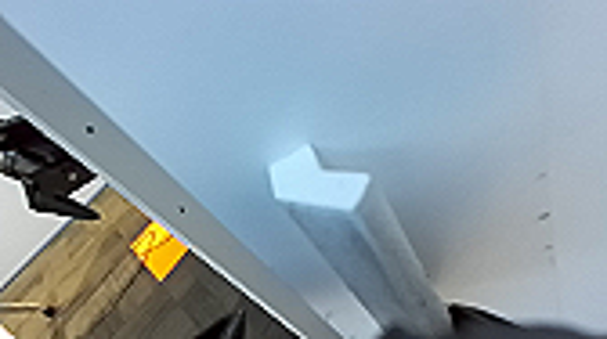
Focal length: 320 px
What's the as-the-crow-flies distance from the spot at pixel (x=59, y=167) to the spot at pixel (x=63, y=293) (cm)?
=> ~249.3 cm
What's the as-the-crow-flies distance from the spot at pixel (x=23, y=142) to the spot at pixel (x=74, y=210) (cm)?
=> ~10.7 cm
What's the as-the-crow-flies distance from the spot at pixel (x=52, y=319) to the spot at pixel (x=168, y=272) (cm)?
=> ~102.7 cm
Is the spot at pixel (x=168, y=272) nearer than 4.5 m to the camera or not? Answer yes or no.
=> Yes
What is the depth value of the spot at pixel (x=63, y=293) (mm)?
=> ~2281 mm
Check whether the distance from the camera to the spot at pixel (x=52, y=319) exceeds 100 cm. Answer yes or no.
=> Yes
